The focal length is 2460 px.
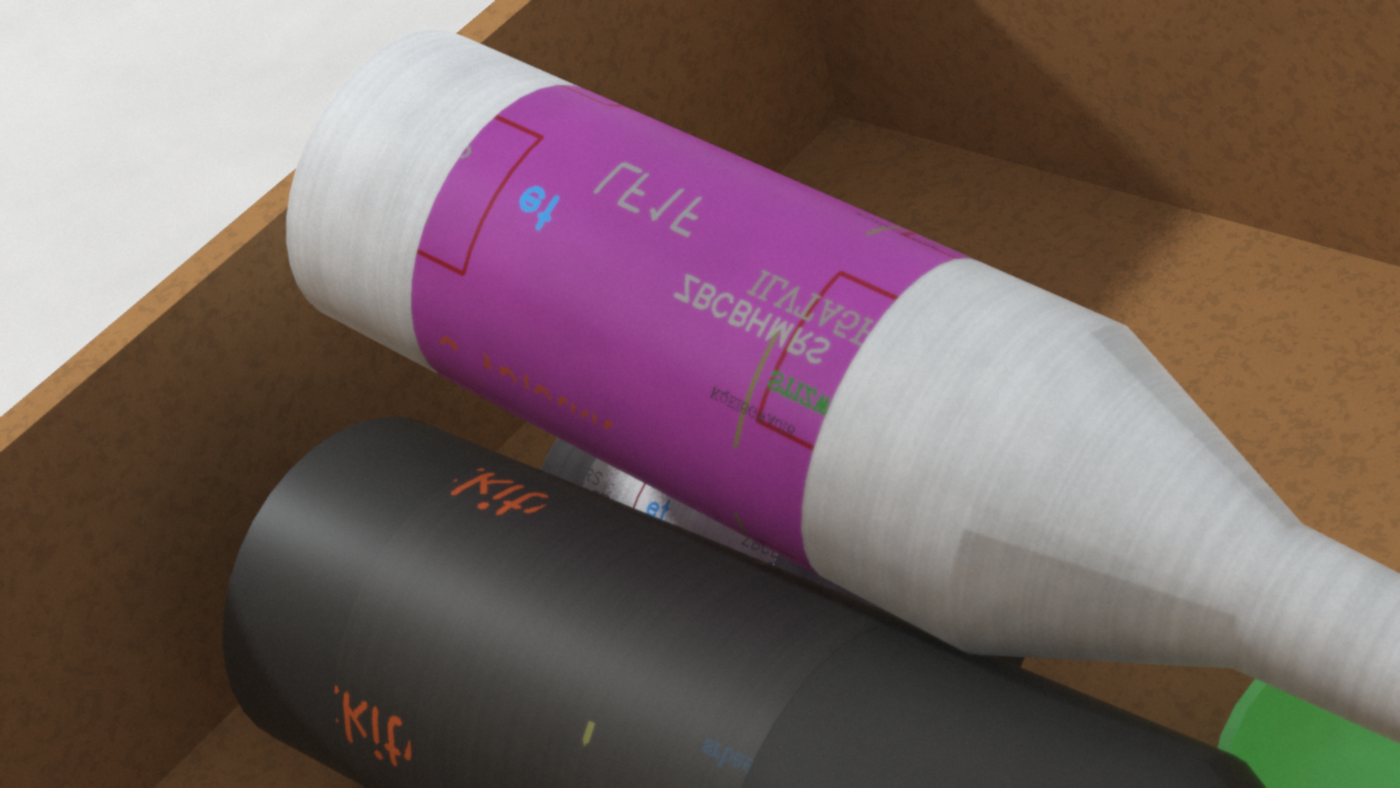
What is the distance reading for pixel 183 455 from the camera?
629 millimetres

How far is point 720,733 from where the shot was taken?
1.662 feet

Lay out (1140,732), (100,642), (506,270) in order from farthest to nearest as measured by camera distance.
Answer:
(100,642), (506,270), (1140,732)

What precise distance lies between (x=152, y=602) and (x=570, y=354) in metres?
0.165

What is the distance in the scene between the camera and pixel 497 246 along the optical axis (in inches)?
21.29

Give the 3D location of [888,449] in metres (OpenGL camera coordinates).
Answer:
(0.038, -0.011, -0.491)

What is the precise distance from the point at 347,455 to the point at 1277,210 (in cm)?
28.6

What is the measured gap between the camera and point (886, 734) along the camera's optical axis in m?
0.492

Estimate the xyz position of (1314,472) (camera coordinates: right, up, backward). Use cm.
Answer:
(16.1, -2.1, -64.4)

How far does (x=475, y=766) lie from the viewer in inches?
21.39

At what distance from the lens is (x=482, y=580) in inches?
21.75

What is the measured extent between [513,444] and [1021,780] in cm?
28.2

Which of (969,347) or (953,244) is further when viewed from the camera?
(953,244)

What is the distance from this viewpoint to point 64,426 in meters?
0.596

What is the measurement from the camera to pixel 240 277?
0.627 meters

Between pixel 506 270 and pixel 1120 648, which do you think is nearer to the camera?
pixel 1120 648

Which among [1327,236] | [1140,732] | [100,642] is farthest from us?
[1327,236]

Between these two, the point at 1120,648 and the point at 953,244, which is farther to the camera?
the point at 953,244

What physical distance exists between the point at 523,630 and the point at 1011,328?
129mm

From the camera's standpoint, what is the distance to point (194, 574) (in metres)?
0.644

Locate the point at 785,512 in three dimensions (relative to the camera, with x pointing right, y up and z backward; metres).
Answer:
(0.018, -0.025, -0.511)

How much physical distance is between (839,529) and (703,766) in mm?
56

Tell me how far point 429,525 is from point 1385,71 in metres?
0.283
